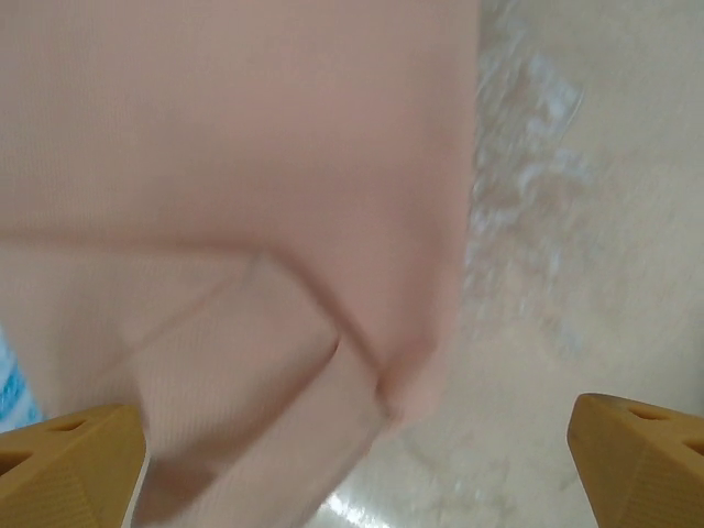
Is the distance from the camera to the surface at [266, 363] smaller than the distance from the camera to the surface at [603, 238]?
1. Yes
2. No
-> 1
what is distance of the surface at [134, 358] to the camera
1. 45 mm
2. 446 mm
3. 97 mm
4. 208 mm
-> 3
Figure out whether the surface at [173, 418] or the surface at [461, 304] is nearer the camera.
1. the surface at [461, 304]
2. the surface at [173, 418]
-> 2
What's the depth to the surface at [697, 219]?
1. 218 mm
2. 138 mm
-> 2
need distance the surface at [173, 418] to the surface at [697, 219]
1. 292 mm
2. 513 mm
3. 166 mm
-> 3
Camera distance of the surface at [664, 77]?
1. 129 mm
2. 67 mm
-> 1
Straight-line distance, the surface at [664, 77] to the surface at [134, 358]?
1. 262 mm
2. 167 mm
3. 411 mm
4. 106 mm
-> 2
